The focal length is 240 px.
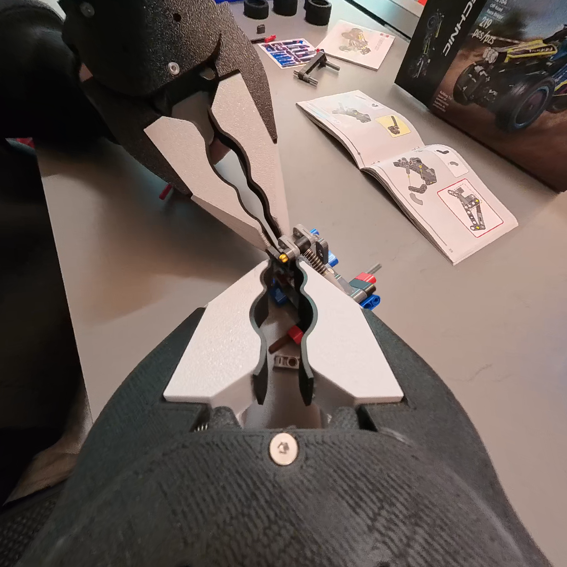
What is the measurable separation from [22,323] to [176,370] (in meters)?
0.174

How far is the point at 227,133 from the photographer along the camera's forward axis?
0.451 ft

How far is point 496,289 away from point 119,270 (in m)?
0.307

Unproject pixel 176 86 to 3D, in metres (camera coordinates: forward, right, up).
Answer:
(0.131, -0.059, 0.108)

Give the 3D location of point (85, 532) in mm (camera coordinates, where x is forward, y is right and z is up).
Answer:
(39, -33, -41)

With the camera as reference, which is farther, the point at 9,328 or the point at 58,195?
the point at 58,195

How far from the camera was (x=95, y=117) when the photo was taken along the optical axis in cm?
20.6

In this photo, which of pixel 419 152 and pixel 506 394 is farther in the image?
pixel 419 152

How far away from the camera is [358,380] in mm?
68

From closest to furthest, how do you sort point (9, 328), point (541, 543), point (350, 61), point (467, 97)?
1. point (541, 543)
2. point (9, 328)
3. point (467, 97)
4. point (350, 61)

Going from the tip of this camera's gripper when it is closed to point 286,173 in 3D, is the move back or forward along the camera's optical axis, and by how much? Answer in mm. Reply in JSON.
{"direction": "forward", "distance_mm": 92}

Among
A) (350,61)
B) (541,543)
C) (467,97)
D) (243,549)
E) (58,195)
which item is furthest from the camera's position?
(350,61)

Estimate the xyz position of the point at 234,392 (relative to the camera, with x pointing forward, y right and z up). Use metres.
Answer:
(0.067, -0.014, -0.031)

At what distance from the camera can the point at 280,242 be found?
0.473ft

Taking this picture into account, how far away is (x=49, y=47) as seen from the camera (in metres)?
0.179

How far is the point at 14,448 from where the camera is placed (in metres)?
0.159

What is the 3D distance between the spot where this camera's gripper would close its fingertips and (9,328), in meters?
0.187

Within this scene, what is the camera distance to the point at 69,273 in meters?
0.175

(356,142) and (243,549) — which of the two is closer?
(243,549)

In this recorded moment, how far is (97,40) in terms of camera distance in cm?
11.6

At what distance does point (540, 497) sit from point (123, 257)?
0.314 meters

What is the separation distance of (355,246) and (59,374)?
0.805ft

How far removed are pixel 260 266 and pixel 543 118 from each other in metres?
0.351

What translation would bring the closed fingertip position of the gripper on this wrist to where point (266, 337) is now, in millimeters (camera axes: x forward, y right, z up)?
(15, -12, -52)

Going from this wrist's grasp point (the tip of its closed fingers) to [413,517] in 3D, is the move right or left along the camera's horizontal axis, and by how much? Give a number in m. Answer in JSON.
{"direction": "right", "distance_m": 0.023}

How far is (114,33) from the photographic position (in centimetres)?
11.7

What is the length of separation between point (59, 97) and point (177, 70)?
15.2cm
